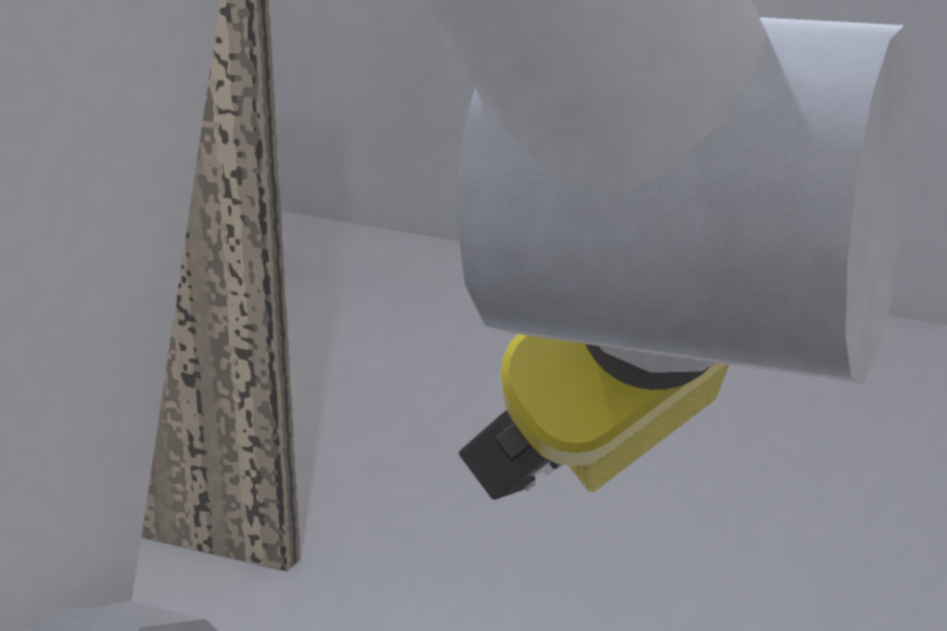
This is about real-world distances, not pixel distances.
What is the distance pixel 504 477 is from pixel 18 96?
33.8cm

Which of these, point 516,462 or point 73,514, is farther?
point 516,462

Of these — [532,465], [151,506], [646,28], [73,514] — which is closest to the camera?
[73,514]

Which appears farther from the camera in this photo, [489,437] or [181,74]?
[489,437]

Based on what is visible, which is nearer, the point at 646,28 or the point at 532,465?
the point at 646,28

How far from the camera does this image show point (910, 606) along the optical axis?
2390 mm

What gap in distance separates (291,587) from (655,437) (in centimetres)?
188.7

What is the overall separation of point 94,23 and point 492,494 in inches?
13.35

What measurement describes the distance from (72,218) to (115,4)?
33 millimetres

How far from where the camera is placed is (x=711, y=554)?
8.374 ft

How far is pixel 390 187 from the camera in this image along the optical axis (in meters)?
4.277

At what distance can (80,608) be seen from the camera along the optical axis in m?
0.242

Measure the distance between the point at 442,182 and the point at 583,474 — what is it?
359.7 cm

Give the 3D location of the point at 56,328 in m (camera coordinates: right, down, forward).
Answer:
(-0.063, 0.002, 0.234)

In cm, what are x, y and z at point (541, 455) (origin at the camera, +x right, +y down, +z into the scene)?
(2.4, 4.9, 54.1)

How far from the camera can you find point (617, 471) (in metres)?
0.680

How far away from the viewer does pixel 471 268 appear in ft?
1.192

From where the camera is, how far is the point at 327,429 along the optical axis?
3.045m

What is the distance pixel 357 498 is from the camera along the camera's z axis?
2.761 m

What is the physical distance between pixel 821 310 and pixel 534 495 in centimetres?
245.4

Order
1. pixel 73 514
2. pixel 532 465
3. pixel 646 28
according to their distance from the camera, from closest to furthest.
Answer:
pixel 73 514 → pixel 646 28 → pixel 532 465

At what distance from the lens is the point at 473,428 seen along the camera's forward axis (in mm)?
3041

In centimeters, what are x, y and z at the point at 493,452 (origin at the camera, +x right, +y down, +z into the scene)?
(0.7, 4.8, 54.7)
